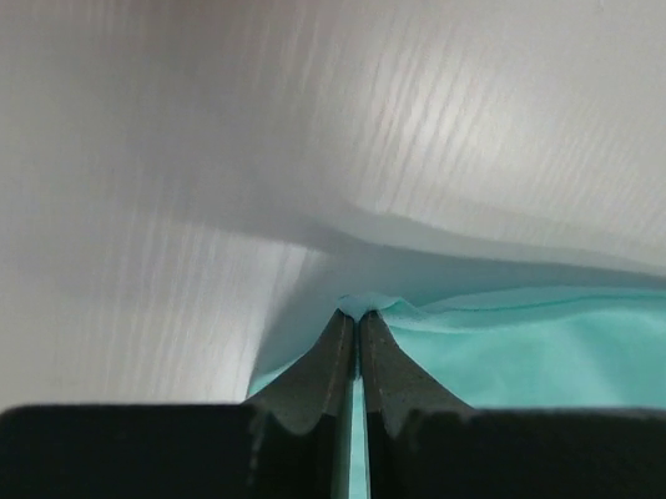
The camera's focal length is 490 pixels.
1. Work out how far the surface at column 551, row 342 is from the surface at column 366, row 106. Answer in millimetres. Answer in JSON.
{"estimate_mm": 119}
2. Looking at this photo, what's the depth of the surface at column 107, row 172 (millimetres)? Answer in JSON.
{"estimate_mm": 147}
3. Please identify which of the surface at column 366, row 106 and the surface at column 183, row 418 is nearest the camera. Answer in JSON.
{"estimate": "surface at column 183, row 418"}
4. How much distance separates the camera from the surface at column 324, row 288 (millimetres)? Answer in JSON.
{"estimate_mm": 173}
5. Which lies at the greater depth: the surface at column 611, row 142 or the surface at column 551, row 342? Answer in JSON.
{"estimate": "surface at column 551, row 342"}
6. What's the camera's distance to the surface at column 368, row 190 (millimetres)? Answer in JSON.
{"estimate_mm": 156}
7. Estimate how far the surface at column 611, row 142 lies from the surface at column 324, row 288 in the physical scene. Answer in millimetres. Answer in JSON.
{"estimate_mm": 108}
